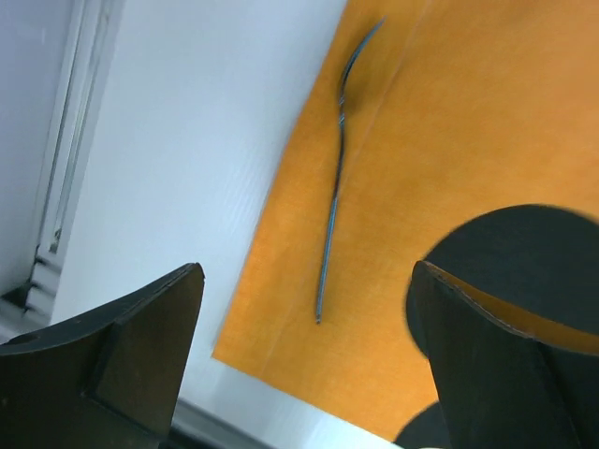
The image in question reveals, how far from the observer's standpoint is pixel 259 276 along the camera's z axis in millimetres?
284

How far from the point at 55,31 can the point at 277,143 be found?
0.193 meters

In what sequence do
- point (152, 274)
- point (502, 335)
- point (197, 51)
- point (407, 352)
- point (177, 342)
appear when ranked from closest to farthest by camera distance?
point (502, 335) → point (177, 342) → point (197, 51) → point (407, 352) → point (152, 274)

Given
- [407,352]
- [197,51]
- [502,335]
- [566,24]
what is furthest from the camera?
[407,352]

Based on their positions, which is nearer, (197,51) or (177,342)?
(177,342)

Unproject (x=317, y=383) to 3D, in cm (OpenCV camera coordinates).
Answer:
(1.1, 13.1, 30.2)

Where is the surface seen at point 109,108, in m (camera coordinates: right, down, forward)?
(-0.147, -0.088, 0.273)

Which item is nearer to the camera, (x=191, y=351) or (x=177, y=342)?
(x=177, y=342)

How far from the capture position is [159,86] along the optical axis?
260 mm

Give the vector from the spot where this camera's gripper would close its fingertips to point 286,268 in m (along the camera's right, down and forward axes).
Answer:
(-0.014, 0.014, 0.128)

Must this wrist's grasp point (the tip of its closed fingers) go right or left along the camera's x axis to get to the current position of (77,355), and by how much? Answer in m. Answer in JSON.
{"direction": "left", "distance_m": 0.045}

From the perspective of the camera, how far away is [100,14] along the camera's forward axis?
258 millimetres

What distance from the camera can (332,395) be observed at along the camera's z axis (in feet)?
0.992

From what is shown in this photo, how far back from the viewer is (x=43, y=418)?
6.4 centimetres

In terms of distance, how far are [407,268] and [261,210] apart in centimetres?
11.3

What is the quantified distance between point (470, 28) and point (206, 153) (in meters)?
0.187

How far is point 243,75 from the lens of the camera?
245 millimetres

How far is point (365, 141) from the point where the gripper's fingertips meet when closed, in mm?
123

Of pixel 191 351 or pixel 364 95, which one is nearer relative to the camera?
pixel 364 95

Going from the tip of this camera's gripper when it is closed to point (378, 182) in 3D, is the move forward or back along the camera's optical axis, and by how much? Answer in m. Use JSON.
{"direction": "forward", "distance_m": 0.096}

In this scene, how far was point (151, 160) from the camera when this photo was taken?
0.277 meters

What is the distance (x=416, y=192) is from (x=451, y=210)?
2.7 centimetres

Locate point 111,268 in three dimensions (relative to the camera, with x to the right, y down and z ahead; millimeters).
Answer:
(-166, 38, 313)

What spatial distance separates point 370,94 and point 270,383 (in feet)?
0.802

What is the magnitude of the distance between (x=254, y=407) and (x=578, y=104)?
33.1cm

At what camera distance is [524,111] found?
215mm

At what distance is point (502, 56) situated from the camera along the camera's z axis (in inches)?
8.26
